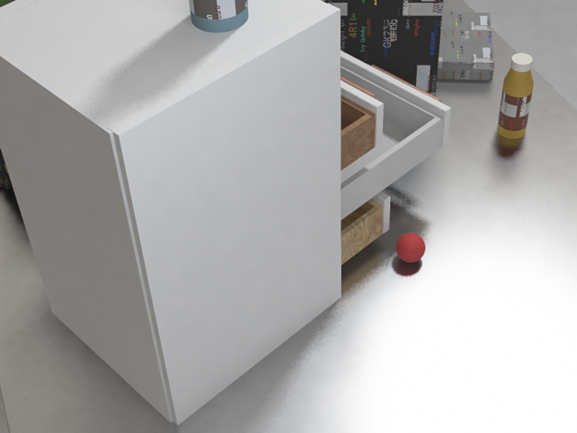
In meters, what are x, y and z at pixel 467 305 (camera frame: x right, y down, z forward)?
(0.231, 0.115, 1.243)

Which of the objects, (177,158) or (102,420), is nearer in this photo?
(177,158)

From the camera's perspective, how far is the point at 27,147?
1005 mm

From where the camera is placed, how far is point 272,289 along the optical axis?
1132mm

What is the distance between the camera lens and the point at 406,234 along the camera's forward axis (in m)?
1.291

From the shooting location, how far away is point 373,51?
1.492 metres

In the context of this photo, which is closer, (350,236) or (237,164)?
(237,164)

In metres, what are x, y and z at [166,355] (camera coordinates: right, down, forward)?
(-0.133, 0.151, 1.040)

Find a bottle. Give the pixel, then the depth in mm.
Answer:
[516, 97], 1435 mm

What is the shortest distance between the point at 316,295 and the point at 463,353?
19.6 cm

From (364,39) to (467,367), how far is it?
0.560 meters

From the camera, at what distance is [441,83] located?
1.601 meters

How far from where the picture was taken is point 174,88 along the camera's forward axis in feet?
2.883

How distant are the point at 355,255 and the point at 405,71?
356 mm

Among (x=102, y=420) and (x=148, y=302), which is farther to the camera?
(x=102, y=420)

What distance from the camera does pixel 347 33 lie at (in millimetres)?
1473

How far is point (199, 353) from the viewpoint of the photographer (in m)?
1.085

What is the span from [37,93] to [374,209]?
52.4 centimetres
